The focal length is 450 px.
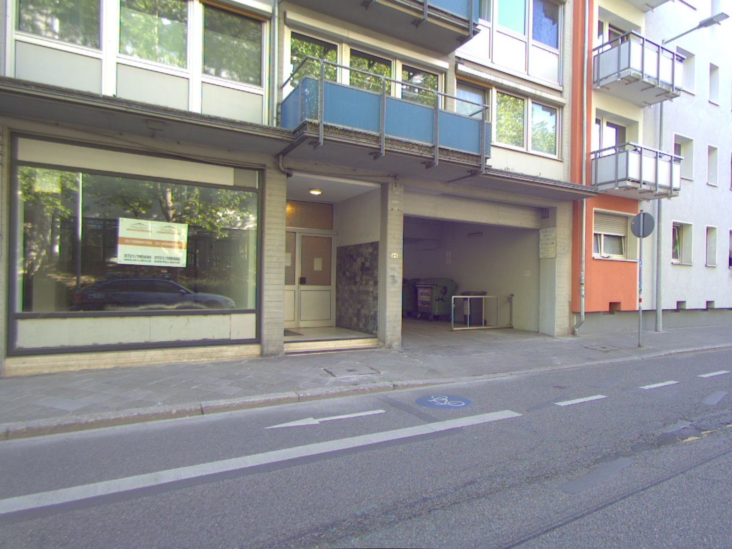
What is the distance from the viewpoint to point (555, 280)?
470 inches

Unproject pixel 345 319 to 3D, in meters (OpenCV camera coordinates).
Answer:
(-0.53, 1.10, 11.54)

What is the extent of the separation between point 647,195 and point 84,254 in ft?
68.3

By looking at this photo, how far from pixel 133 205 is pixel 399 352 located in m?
9.49

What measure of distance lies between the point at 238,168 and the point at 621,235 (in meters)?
11.6

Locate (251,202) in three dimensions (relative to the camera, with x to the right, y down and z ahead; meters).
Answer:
(-2.20, -1.33, 8.79)

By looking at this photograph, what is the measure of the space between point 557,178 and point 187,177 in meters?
8.18

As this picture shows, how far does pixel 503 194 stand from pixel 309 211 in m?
4.84

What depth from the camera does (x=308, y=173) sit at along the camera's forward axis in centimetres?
889

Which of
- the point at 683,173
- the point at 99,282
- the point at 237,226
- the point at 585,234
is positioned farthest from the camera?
the point at 99,282

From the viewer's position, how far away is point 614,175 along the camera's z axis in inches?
453

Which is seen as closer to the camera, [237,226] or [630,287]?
[237,226]

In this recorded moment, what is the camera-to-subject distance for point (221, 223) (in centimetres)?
1138

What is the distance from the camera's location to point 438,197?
10757 mm

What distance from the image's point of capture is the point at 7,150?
259 inches

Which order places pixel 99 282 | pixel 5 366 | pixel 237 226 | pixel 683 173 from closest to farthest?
pixel 5 366
pixel 237 226
pixel 683 173
pixel 99 282

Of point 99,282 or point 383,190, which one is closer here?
point 383,190

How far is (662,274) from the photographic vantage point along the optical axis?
1408 cm

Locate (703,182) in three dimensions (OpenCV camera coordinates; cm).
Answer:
(1177, -310, 1526)

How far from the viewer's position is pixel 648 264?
13.7 m

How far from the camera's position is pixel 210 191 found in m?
8.53

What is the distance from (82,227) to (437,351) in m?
14.8

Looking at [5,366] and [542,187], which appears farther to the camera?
[542,187]
